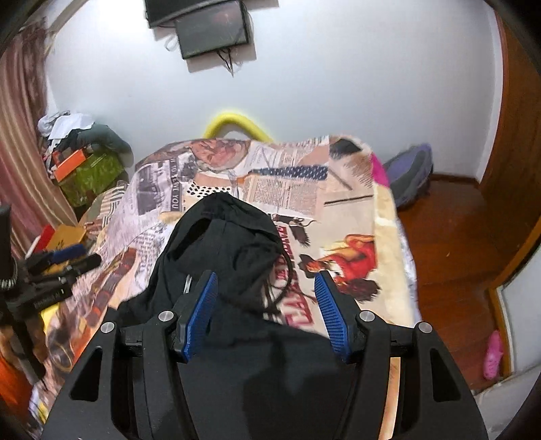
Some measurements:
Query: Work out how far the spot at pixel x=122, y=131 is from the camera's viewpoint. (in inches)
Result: 48.7 inches.
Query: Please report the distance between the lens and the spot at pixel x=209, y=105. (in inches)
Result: 44.2 inches.
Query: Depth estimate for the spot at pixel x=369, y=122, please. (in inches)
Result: 42.5 inches.
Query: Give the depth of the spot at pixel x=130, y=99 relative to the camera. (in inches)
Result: 41.7 inches.
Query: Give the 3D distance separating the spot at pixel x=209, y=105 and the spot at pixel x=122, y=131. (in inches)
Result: 30.5 inches.
